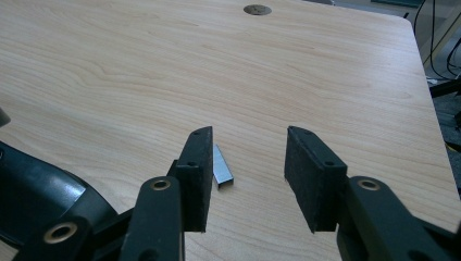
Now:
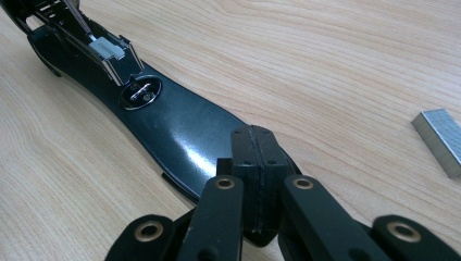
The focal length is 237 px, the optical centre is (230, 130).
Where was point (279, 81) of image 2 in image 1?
[116, 137]
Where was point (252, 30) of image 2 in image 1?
[104, 99]
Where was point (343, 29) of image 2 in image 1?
[173, 93]
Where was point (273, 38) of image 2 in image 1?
[119, 104]
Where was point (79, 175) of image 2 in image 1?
out of view
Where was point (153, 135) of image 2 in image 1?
out of view
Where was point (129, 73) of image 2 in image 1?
out of view
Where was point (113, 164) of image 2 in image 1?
out of view
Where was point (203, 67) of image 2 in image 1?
[55, 133]
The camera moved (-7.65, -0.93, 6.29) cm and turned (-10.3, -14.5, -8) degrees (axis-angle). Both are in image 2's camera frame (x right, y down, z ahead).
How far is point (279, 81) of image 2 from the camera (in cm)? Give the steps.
In image 1: (116, 137)
Lens distortion: small
Corrected for the turn = (116, 137) rotated by (10.3, 14.5, 8) degrees = (185, 84)
Parallax in x = 185 - 279 = -94 px
Pixels from centre = 185 - 230 = -45 px
Depth = (focal length * move right - pixels from centre * move ahead) / parallax = (237 * (-7.65) - (-45) * 6.29) / (-94) = (-1813.05 - (-283.05)) / (-94) = -1530 / (-94) = 16.3 cm
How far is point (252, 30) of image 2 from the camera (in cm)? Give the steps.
In image 1: (104, 99)
Lens distortion: small
Corrected for the turn = (104, 99) rotated by (10.3, 14.5, 8) degrees = (177, 46)
Parallax in x = 177 - 252 = -75 px
Pixels from centre = 177 - 230 = -53 px
Depth = (focal length * move right - pixels from centre * move ahead) / parallax = (237 * (-7.65) - (-53) * 6.29) / (-75) = (-1813.05 - (-333.37)) / (-75) = -1479.68 / (-75) = 19.7 cm
